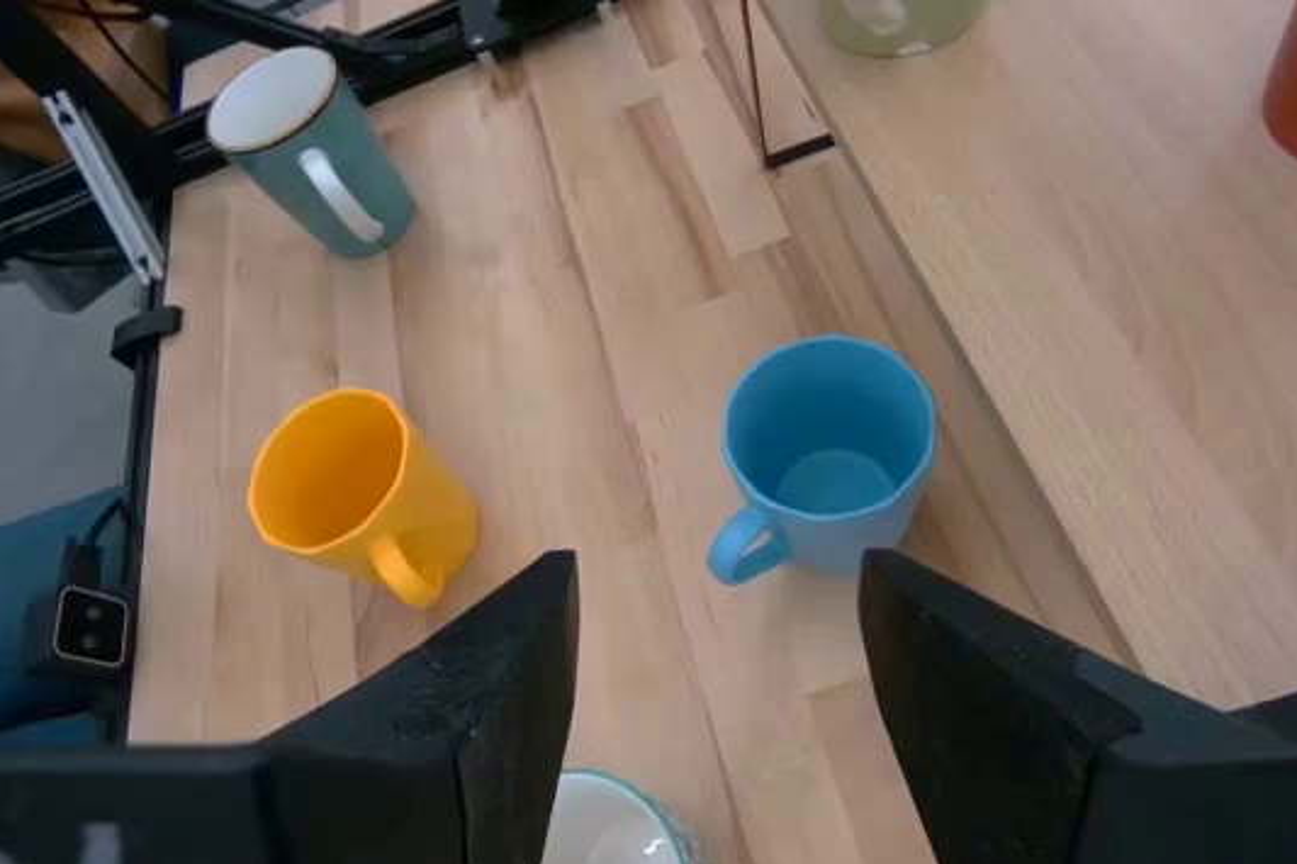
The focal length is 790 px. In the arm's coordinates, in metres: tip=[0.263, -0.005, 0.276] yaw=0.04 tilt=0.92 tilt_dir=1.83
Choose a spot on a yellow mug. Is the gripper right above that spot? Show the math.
Yellow mug: pixel (380, 514)
Where the gripper would land: (846, 805)
Gap right in the picture ≈ -0.192 m
Gap up in the picture ≈ 0.118 m
Picture right, in the arm's axes = (cos(yaw), sin(yaw)) = (cos(0.04), sin(0.04)) = (0.999, 0.040)
Picture up, in the arm's axes = (-sin(yaw), cos(yaw)) = (-0.040, 0.999)
Move = gap right × picture right + gap up × picture up = -0.192 × (0.999, 0.040) + 0.118 × (-0.040, 0.999) = (-0.197, 0.110) m
New position = tip + move = (0.263, -0.005) + (-0.197, 0.110) = (0.066, 0.105) m
Length of the move = √((-0.197)² + 0.110²) = 0.226 m
Lined up (within 0.02 m)? 0.226 ≥ 0.02, so no
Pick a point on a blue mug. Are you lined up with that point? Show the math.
Blue mug: pixel (831, 414)
Where the gripper would land: (846, 805)
Gap right in the picture ≈ 0.015 m
Gap up in the picture ≈ 0.171 m
Picture right, in the arm's axes = (cos(yaw), sin(yaw)) = (cos(0.04), sin(0.04)) = (0.999, 0.040)
Picture up, in the arm's axes = (-sin(yaw), cos(yaw)) = (-0.040, 0.999)
Move = gap right × picture right + gap up × picture up = 0.015 × (0.999, 0.040) + 0.171 × (-0.040, 0.999) = (0.008, 0.171) m
New position = tip + move = (0.263, -0.005) + (0.008, 0.171) = (0.271, 0.166) m
Length of the move = √(0.008² + 0.171²) = 0.171 m
Lined up (within 0.02 m)? 0.171 ≥ 0.02, so no
